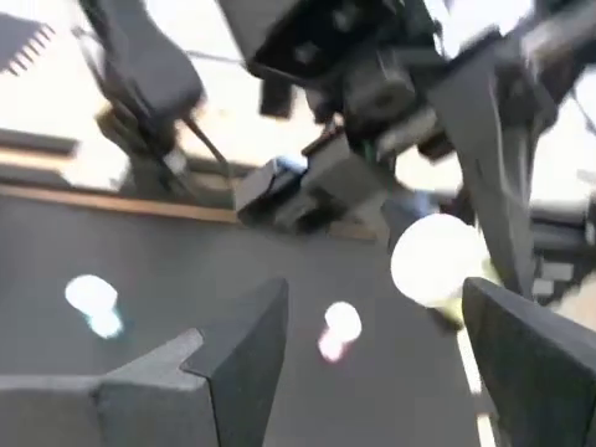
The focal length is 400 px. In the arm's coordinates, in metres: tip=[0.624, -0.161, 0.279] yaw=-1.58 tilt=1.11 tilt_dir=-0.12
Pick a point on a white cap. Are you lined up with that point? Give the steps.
White cap: at (438, 256)
Spot straight below the gripper: below the image
Offset right in the image ≈ 0.024 m
Offset up in the image ≈ 0.020 m
Image right, in the arm's axes = (cos(yaw), sin(yaw)) = (cos(-1.58), sin(-1.58)) = (-0.009, -1.000)
Image up, in the arm's axes = (-sin(yaw), cos(yaw)) = (1.000, -0.009)
Move = offset right × image right + offset up × image up = 0.024 × (-0.009, -1.000) + 0.020 × (1.000, -0.009) = (0.020, -0.024) m
Target = tip + move = (0.624, -0.161) + (0.020, -0.024) = (0.644, -0.185) m
Length of the move = √(0.020² + (-0.024)²) = 0.031 m
Lined up (within 0.02 m)? 0.031 ≥ 0.02, so no
